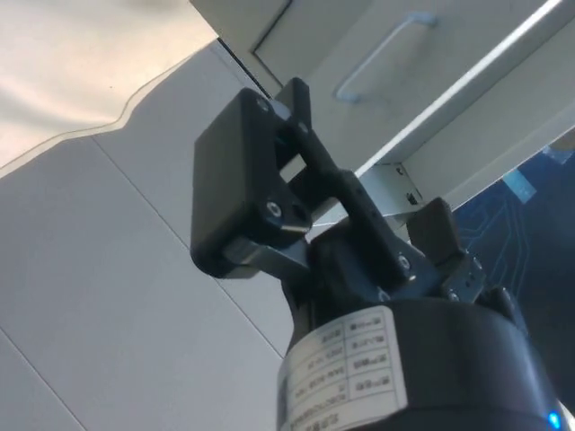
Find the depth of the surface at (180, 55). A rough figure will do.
0.69 m.
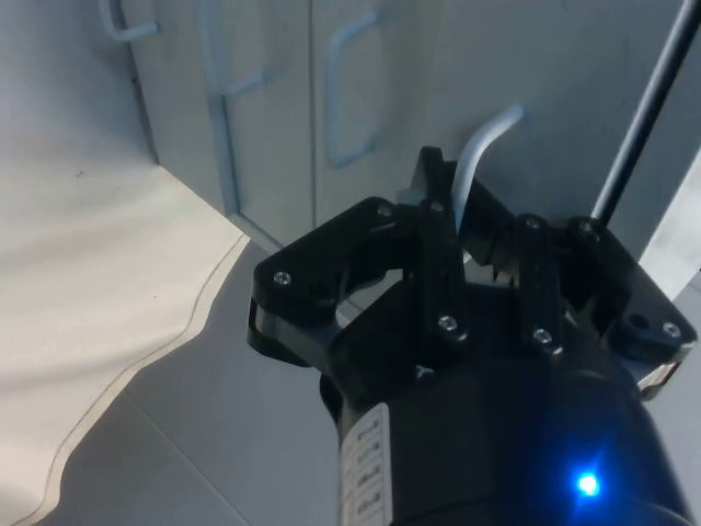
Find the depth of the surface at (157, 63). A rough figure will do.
0.41 m.
